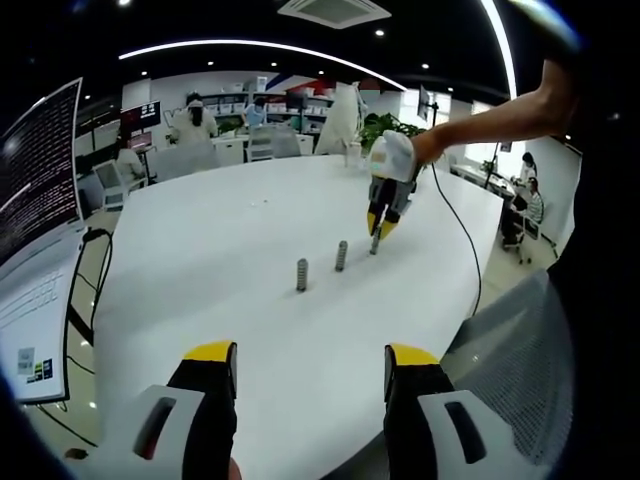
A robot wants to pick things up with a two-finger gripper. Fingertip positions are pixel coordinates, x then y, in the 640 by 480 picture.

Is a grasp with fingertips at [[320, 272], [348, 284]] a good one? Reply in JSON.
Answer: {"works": false, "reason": "misses"}

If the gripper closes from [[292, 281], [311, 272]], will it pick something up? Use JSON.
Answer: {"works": true}

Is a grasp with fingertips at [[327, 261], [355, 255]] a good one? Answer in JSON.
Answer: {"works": true}

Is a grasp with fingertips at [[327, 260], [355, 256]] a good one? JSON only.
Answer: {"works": true}

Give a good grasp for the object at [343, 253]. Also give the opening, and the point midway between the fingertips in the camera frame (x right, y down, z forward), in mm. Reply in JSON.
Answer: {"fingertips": [[330, 257], [351, 258]], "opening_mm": 38, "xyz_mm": [45, 13, 366]}

